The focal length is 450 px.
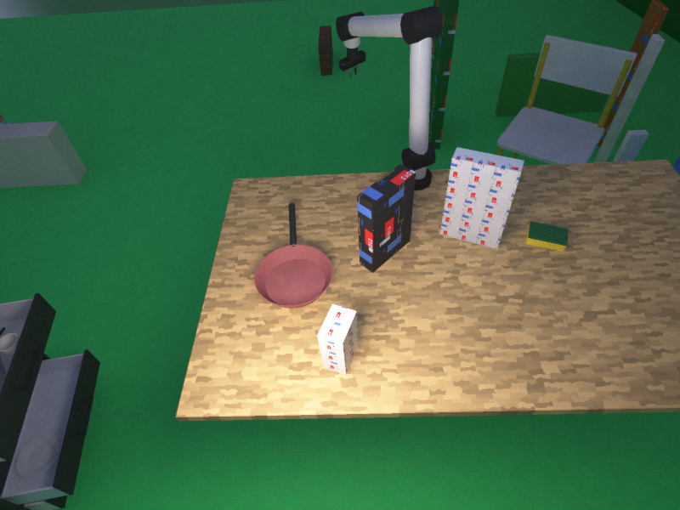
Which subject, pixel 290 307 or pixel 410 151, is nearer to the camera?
pixel 290 307

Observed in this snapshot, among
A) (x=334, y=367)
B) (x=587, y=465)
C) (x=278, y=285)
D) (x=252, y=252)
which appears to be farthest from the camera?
(x=587, y=465)

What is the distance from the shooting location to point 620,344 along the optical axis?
119.0 cm

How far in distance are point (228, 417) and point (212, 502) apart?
0.819 meters

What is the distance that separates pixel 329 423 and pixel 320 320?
0.791 meters

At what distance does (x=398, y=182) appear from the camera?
1.230 metres

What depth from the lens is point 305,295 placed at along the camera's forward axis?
1.352m

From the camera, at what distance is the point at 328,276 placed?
4.482ft

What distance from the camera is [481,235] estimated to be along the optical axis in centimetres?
141.5

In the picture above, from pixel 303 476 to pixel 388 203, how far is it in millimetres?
1175

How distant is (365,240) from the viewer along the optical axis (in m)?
1.316

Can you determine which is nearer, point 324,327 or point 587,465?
point 324,327

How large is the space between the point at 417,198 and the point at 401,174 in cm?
37.2

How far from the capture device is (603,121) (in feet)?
7.617

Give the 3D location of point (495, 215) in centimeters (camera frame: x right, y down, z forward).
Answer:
(46.3, -11.8, 133.4)

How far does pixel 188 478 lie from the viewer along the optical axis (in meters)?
1.780

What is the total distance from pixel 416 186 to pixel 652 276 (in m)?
0.778

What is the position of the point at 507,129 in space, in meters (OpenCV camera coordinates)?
(0.899, -0.672, 2.394)

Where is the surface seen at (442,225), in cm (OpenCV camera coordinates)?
(33.3, -9.5, 145.3)

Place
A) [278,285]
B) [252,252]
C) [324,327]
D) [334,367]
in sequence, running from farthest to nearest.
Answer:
1. [252,252]
2. [278,285]
3. [334,367]
4. [324,327]

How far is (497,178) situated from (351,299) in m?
0.540

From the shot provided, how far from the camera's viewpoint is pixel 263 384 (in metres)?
1.177

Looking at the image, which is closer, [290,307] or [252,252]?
[290,307]
